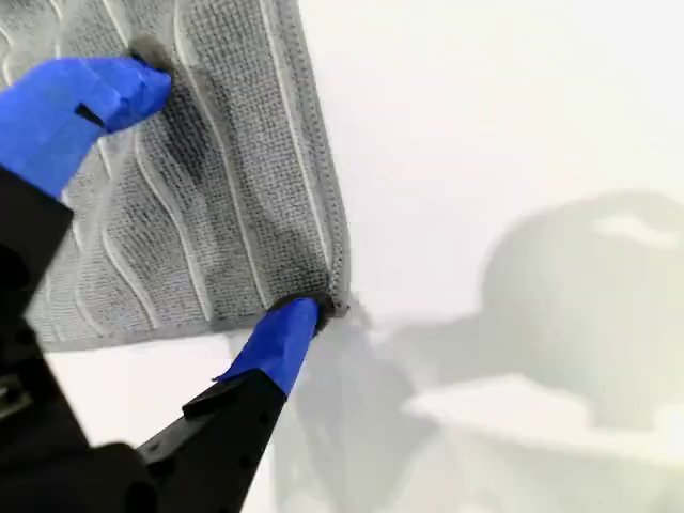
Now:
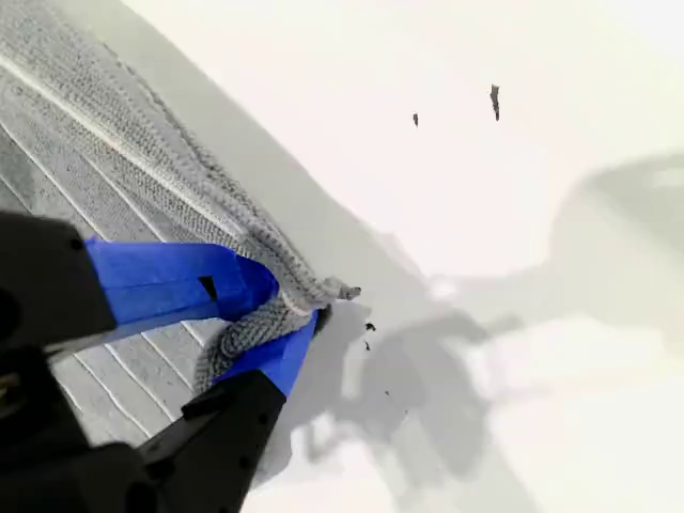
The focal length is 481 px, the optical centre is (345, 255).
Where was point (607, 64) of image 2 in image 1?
out of view
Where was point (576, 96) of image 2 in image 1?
out of view
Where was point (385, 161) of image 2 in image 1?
out of view
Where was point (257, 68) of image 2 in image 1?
out of view
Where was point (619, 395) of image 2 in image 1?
out of view
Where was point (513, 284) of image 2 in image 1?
out of view
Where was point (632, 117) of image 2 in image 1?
out of view
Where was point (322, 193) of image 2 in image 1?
out of view
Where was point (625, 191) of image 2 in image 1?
out of view
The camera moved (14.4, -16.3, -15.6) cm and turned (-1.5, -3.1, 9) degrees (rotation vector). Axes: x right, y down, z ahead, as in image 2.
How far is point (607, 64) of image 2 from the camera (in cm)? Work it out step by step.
Match in image 1: out of view, so can't triangulate
Depth ~ 12.0 cm
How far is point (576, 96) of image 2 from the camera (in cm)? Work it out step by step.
Match in image 1: out of view, so can't triangulate
Depth ~ 12.6 cm
